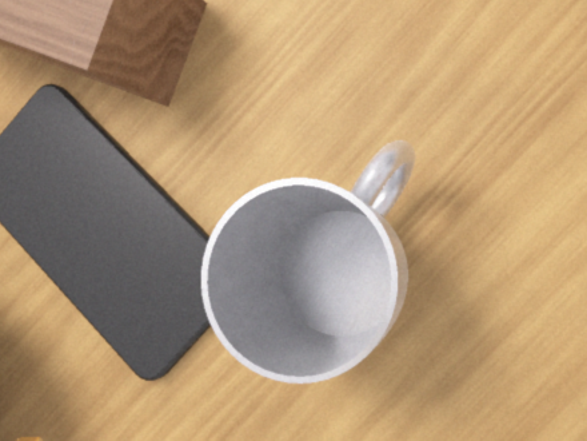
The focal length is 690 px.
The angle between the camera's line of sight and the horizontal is 74°.
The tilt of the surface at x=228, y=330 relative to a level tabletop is 88°.
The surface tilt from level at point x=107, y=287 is 0°.
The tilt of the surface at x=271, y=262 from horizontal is 83°.
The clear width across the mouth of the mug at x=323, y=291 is 7 centimetres.
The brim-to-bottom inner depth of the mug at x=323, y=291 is 8 centimetres.
